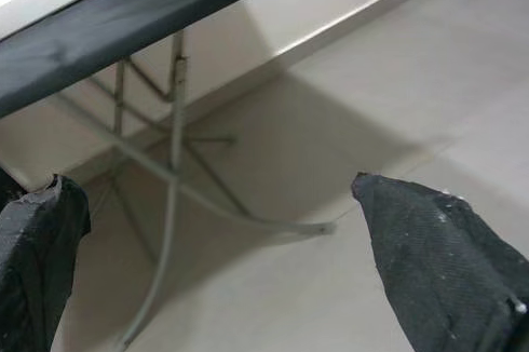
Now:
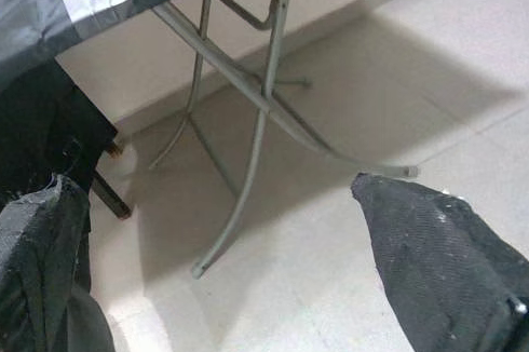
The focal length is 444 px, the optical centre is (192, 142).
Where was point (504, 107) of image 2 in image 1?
[409, 160]
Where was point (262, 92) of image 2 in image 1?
[169, 163]
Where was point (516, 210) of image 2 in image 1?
hidden
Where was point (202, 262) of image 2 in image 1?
[124, 337]
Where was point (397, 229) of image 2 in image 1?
on the gripper
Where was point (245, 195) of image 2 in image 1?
[162, 267]
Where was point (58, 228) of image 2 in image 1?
on the gripper
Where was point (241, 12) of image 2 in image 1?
[148, 83]
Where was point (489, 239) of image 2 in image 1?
on the gripper
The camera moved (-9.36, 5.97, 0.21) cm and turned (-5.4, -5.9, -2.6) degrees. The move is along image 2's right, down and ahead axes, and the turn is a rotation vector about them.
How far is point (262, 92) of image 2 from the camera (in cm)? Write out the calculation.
In image 1: (169, 163)
Lens distortion: small
With the camera's turn undone = (169, 163) rotated by (5.4, 5.9, 2.6) degrees = (215, 121)
Shift in x = 215 - 262 = -47 px
Pixels from centre = 215 - 192 = 23 px
Depth = (focal length * move right - pixels from centre * move ahead) / shift = (444 * (-9.36) - 23 * 0.21) / (-47) = (-4155.84 - 4.83) / (-47) = -4160.67 / (-47) = 88.5 cm
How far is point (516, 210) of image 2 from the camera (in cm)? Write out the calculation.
In image 1: hidden, so can't triangulate
Estimated depth ~ 93.1 cm
